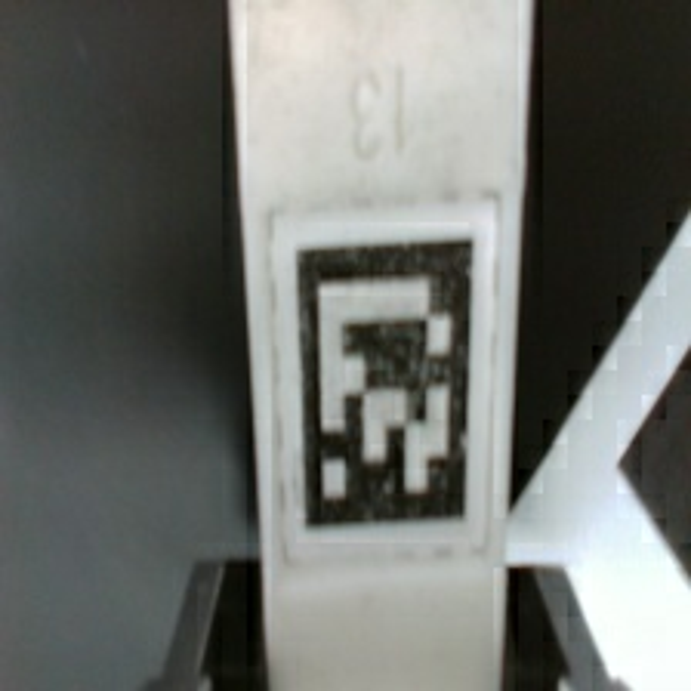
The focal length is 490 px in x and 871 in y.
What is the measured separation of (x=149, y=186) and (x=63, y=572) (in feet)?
0.160

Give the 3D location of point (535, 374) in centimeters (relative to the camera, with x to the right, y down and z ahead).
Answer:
(3.4, 0.4, 9.0)

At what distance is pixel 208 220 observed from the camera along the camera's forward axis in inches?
3.34

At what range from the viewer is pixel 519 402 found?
9.1cm

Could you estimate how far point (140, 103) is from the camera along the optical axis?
0.081 metres

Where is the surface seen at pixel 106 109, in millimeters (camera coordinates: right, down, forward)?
(-41, -22, 82)

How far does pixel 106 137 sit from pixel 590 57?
81 mm

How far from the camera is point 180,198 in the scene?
84mm

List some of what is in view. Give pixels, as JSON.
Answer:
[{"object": "black-and-white tag", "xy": [387, 387]}]

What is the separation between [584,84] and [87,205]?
85 millimetres

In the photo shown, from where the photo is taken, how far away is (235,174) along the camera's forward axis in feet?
0.274

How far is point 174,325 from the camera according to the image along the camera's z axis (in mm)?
88

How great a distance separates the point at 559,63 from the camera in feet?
0.263

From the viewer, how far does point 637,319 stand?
88 millimetres
